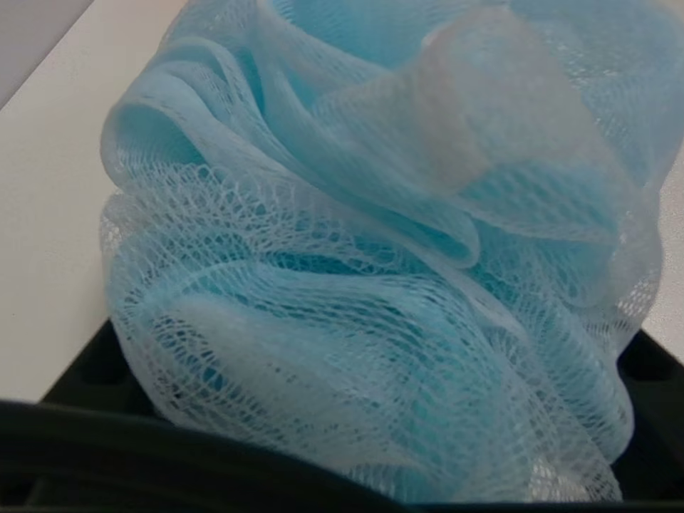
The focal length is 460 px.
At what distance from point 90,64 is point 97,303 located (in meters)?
0.125

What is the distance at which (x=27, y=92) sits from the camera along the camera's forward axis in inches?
8.33

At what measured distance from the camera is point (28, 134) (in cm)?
20.0

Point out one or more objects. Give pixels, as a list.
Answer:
- pouf (376, 286)

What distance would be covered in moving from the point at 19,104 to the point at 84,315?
12.0cm

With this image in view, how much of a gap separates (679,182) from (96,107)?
243 mm

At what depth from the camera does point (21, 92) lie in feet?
0.695

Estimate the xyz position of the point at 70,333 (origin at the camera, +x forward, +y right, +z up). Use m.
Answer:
(0.162, -0.100, -0.028)

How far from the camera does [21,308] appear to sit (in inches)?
6.58

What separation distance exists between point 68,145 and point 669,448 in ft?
0.738

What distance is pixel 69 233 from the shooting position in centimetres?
17.9

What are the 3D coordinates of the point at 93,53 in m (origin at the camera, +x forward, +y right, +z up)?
(0.218, -0.123, 0.101)

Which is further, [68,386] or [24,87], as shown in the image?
[24,87]

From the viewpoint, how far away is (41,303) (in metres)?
0.168

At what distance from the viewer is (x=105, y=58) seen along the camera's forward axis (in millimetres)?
216

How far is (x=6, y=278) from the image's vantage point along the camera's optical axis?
17.2cm
